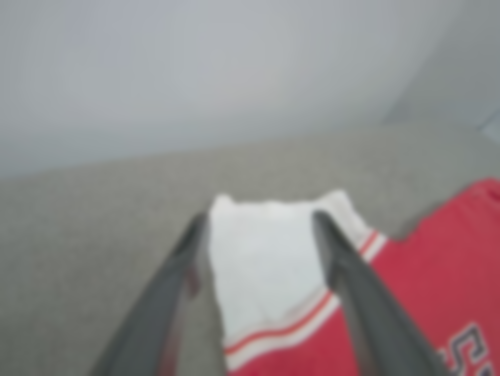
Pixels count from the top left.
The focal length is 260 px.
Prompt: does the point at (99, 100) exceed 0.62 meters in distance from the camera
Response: No.

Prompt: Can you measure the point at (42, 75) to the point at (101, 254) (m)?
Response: 0.226 meters.

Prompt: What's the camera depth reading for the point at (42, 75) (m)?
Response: 0.297 meters.

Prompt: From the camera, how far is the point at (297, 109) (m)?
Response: 0.458 meters.

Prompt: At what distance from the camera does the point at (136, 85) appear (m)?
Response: 0.339 meters.

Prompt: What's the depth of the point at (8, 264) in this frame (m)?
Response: 0.218 meters.

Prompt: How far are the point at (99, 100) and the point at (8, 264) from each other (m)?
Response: 0.214 meters.

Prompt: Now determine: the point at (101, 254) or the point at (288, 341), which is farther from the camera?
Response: The point at (101, 254).

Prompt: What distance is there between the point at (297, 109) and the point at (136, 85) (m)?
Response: 0.263 meters.

